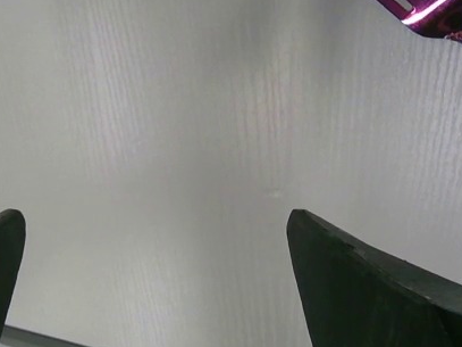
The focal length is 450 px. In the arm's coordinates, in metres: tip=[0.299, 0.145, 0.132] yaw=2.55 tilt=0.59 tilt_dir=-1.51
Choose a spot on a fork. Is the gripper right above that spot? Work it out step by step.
Fork: at (439, 14)
Going straight down, the gripper lands at: (235, 112)
Error right in the image ≈ 0.089 m
Error up in the image ≈ 0.057 m
Image right, in the arm's axes = (cos(yaw), sin(yaw)) = (cos(2.55), sin(2.55)) = (-0.830, 0.558)
Image up, in the arm's axes = (-sin(yaw), cos(yaw)) = (-0.558, -0.830)
Move = error right × image right + error up × image up = 0.089 × (-0.830, 0.558) + 0.057 × (-0.558, -0.830) = (-0.106, 0.002) m
Goal = tip + move = (0.299, 0.145) + (-0.106, 0.002) = (0.193, 0.147) m
Length of the move = √((-0.106)² + 0.002²) = 0.106 m
Lined up (within 0.02 m)? 0.106 ≥ 0.02, so no
